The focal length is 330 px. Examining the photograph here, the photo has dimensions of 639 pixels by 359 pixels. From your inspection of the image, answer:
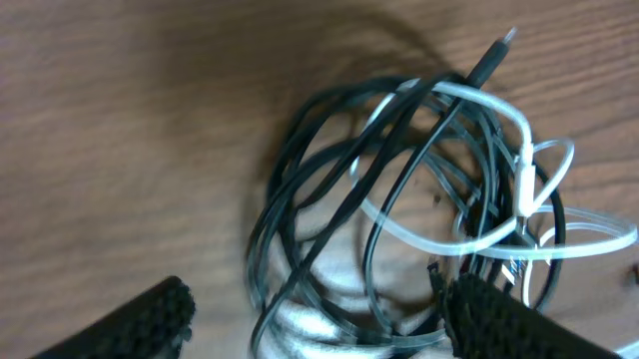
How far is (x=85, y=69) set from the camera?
15.3 centimetres

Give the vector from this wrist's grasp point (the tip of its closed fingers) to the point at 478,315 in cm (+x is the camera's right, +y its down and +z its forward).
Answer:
(4.0, 0.0, -1.6)

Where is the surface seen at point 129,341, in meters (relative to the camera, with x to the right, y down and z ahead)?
(-0.040, 0.033, 0.066)

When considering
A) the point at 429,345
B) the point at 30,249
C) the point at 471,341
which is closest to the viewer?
the point at 471,341

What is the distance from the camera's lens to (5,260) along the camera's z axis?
0.520ft

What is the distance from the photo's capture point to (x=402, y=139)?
0.178 meters

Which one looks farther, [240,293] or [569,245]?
[569,245]

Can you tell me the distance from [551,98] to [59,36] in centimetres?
26.2

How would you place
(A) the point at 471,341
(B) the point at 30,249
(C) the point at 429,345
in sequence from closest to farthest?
(A) the point at 471,341, (B) the point at 30,249, (C) the point at 429,345

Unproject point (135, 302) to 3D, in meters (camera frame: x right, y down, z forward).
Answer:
(-0.041, 0.027, 0.071)

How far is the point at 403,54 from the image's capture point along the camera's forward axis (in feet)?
0.570

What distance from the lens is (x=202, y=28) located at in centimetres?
15.8

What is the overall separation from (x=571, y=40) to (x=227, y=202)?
217 millimetres

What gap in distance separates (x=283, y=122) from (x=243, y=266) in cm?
8.1

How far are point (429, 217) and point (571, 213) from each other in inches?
3.73

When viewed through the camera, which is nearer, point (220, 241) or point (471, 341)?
point (471, 341)

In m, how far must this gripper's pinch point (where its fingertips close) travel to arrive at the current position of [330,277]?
0.091

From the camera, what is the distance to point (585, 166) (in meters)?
0.198

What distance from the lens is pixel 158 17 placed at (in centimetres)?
15.5

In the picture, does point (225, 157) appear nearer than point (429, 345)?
Yes

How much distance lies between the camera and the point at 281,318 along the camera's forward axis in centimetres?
18.2

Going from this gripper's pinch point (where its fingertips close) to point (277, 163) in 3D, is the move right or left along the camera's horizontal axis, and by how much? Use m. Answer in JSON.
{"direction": "left", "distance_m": 0.022}

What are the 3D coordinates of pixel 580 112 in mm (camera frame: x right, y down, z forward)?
(156, -41, 193)

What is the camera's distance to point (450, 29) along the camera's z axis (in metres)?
0.176

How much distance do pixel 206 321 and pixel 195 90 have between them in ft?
0.405

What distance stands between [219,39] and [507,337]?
16.5cm

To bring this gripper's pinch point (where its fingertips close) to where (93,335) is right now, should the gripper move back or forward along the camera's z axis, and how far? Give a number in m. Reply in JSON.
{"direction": "back", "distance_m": 0.036}
